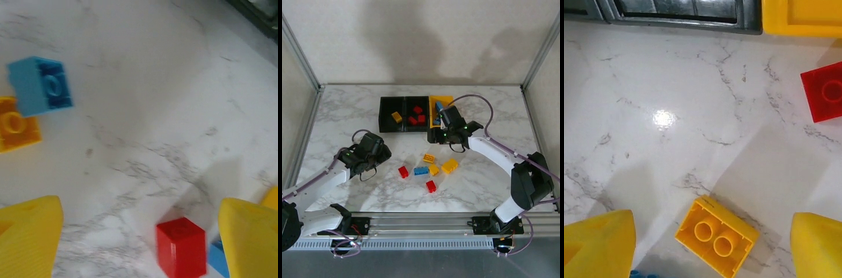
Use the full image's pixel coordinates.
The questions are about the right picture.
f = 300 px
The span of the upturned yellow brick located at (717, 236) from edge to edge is 4.7 cm.
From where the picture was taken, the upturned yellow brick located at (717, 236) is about 19.9 cm away.
